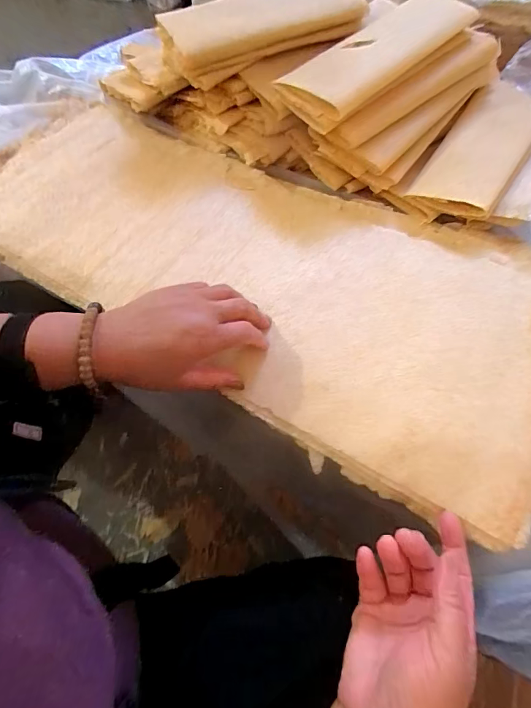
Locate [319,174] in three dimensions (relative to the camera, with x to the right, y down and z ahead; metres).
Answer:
(0.075, -0.247, 0.539)

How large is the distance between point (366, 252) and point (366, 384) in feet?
0.545

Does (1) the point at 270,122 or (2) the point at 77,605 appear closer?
(2) the point at 77,605

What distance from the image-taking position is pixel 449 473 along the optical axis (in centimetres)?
35.0

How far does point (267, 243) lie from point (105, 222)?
200 millimetres

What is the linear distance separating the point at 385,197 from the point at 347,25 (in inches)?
9.86

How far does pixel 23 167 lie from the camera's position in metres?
0.540

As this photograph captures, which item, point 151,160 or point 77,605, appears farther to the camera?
point 151,160

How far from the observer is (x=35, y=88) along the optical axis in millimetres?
658

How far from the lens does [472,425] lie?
0.361 m

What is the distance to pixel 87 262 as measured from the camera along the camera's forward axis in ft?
1.527

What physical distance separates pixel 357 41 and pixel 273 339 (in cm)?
41.6

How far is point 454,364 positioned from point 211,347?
0.227 meters

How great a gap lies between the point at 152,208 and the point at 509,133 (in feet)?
1.548

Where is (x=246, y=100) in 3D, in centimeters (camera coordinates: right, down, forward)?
(-2.5, -34.9, 53.3)

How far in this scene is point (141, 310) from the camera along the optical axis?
1.187ft

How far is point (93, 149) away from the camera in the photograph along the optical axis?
1.847 ft

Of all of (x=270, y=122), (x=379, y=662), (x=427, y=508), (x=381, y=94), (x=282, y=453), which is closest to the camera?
(x=379, y=662)

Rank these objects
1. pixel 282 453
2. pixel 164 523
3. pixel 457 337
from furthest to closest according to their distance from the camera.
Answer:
pixel 164 523
pixel 282 453
pixel 457 337

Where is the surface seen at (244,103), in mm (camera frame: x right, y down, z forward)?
(-28, -347, 536)

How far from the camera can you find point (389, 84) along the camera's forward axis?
18.53 inches

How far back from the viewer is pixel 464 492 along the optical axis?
0.343 metres
